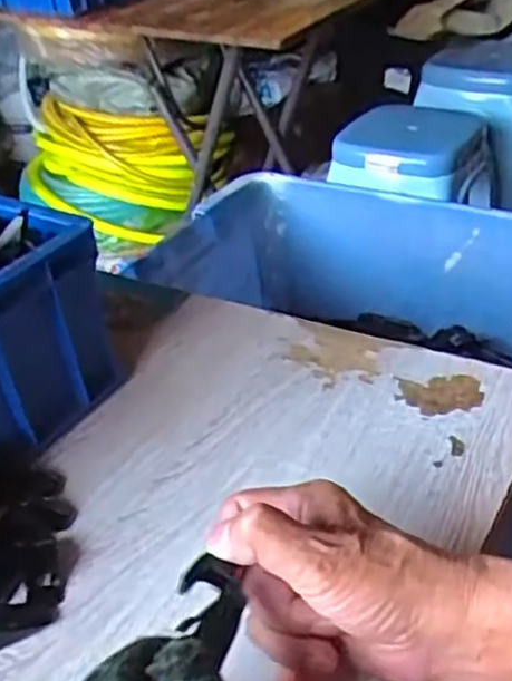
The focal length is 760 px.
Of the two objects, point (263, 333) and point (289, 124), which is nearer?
point (263, 333)

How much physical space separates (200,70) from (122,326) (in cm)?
145.6

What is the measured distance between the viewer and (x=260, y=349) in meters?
0.585

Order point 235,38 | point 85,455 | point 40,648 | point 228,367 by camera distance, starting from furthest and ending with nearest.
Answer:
1. point 235,38
2. point 228,367
3. point 85,455
4. point 40,648

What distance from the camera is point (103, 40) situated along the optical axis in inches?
71.21

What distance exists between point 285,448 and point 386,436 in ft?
0.220

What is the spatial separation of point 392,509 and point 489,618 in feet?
0.442

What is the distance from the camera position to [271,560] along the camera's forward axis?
0.310m

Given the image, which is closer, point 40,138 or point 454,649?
point 454,649

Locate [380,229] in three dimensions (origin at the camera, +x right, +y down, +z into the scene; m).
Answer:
(0.150, -0.132, 0.918)

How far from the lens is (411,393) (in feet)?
1.715

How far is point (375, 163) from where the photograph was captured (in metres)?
1.605

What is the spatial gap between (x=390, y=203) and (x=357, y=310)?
0.503ft

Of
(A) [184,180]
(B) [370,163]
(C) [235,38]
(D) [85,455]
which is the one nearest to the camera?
(D) [85,455]

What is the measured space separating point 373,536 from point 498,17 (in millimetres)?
1937

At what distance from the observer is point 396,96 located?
88.24 inches

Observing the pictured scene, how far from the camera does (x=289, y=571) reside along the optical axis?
309 millimetres

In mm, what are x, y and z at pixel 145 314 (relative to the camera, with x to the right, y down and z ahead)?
(-90, -20, 639)

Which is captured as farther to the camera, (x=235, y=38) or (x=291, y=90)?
(x=291, y=90)

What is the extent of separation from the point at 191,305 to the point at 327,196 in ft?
1.147

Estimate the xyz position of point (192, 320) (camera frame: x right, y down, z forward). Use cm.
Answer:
(-5.2, -1.6, 63.3)

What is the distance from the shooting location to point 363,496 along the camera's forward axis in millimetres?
447

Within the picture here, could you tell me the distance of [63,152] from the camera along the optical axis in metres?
1.972
